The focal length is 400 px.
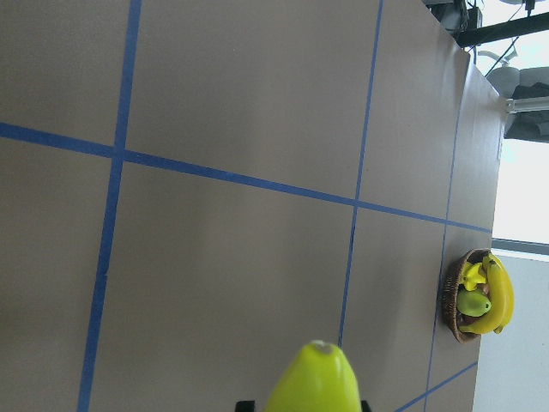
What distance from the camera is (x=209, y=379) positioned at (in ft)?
1.436

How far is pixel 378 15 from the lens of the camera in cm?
63.7

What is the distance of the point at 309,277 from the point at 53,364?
12.96 inches

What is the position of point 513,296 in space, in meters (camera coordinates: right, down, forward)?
(0.589, 0.219, 0.979)

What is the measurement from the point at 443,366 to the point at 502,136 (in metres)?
0.705

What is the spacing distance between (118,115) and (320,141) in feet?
0.943

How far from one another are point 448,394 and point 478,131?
2.248 ft

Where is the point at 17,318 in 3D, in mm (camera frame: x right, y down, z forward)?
(-192, 83, 296)

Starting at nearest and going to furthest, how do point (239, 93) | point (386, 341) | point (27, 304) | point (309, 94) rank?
point (27, 304)
point (239, 93)
point (309, 94)
point (386, 341)

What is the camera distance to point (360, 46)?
605mm

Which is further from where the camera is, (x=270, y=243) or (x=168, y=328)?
(x=270, y=243)

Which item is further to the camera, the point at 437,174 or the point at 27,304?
the point at 437,174

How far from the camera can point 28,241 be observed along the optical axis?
298 millimetres

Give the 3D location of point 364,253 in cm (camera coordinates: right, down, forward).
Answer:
(14.9, 7.6, 66.1)

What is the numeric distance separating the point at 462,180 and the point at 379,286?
1.442ft

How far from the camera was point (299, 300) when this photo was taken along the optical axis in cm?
54.3

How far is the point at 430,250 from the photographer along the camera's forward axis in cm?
86.6

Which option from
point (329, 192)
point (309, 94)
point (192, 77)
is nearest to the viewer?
point (192, 77)

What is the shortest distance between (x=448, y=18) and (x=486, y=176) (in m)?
0.439

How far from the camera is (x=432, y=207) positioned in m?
0.856

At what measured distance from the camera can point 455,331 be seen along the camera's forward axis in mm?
921

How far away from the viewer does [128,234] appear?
355 millimetres

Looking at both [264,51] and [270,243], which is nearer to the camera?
[264,51]
